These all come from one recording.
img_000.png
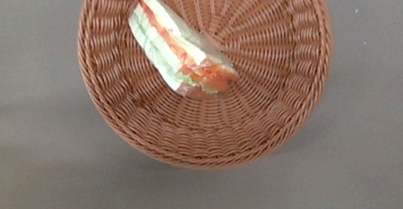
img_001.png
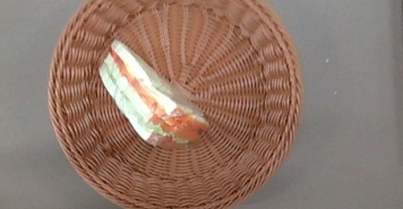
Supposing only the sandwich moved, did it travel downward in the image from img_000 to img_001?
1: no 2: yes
2: yes

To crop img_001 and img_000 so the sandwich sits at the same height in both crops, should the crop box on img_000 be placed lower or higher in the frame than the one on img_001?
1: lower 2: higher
2: higher

